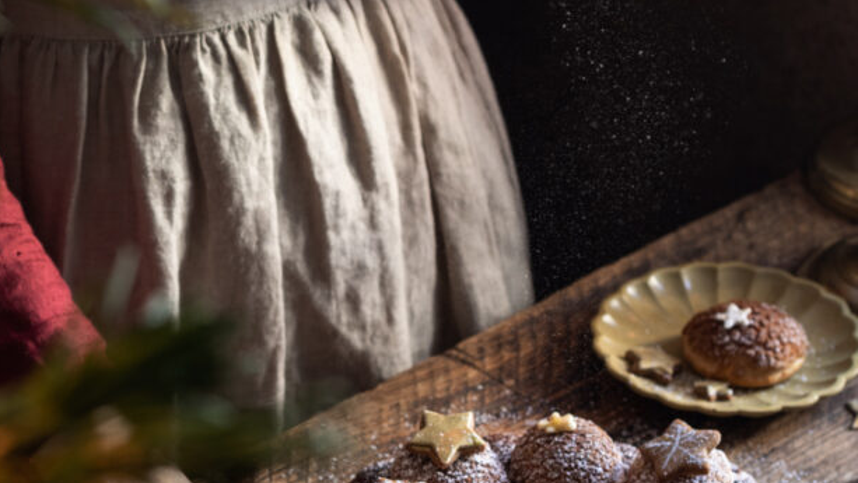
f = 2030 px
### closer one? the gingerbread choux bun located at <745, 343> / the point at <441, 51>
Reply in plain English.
The gingerbread choux bun located at <745, 343> is in front.

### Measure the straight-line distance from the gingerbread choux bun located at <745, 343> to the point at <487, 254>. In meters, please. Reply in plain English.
Around 0.28 metres.

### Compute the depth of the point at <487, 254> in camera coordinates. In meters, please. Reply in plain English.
Roughly 1.52 metres.

